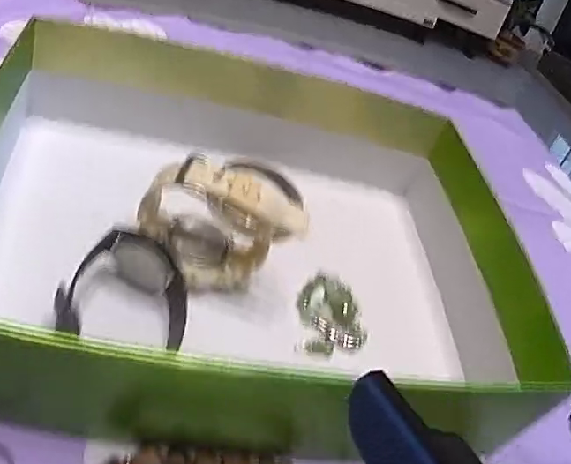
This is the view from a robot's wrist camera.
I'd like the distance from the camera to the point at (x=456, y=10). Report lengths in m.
2.068
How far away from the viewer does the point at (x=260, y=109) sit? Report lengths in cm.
32.9
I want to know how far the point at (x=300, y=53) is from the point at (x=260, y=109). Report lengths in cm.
22.2
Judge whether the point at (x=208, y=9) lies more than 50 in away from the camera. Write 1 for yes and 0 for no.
1
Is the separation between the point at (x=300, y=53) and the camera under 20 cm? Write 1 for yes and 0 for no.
0
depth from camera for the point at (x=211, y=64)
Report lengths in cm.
30.2
